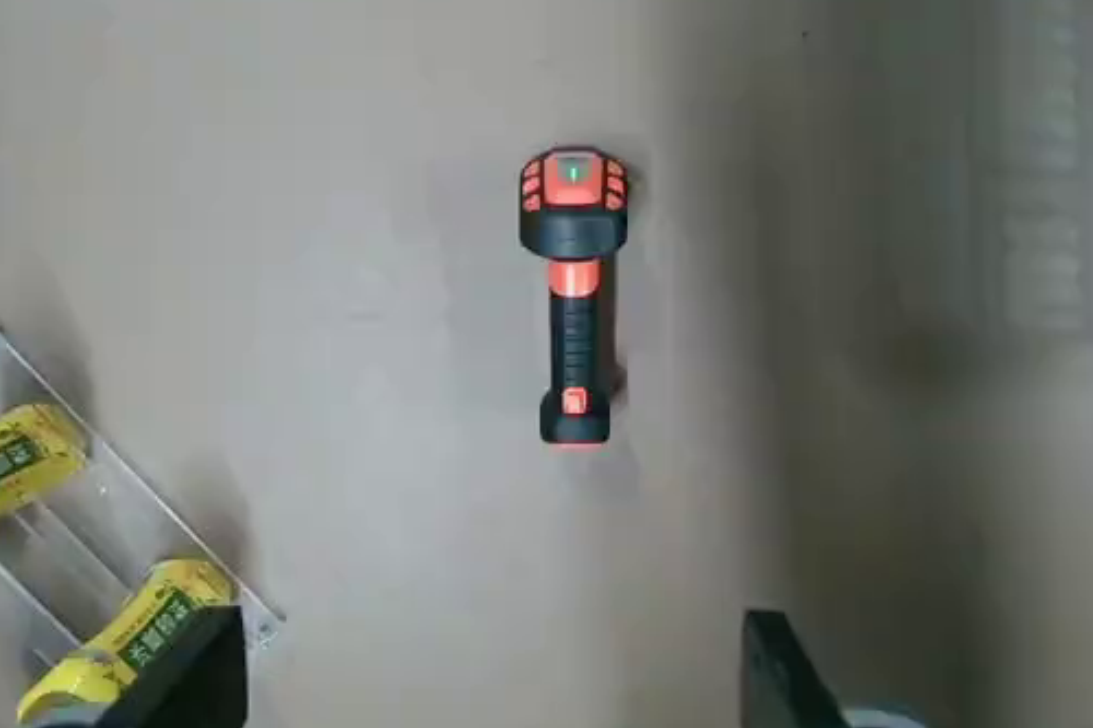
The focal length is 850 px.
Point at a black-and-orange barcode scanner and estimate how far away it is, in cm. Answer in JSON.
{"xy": [571, 186], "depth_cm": 52.7}
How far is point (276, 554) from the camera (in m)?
0.657
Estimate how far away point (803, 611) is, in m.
0.657
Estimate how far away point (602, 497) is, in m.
0.643
